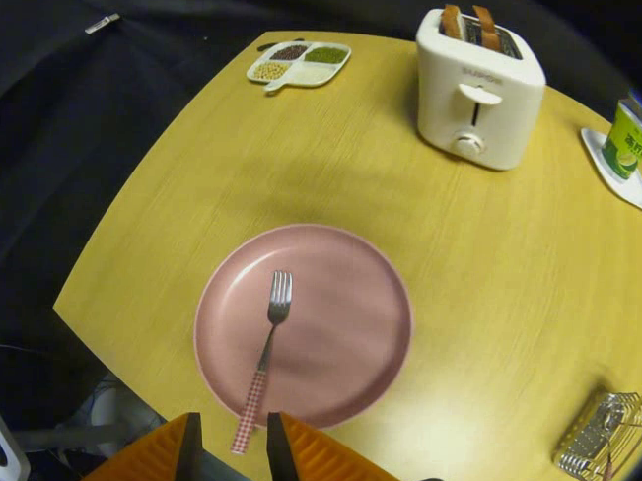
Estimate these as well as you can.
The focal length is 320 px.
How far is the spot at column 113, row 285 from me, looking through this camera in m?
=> approximately 0.377 m
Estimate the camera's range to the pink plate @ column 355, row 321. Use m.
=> approximately 0.291 m
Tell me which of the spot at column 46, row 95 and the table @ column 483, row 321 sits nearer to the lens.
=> the table @ column 483, row 321
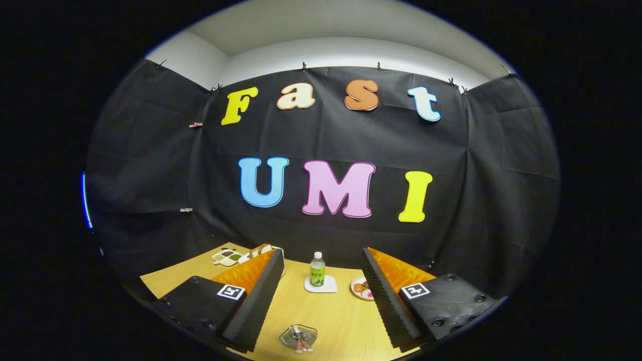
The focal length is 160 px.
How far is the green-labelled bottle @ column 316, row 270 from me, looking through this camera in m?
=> approximately 0.580 m
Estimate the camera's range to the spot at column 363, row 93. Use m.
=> approximately 0.749 m
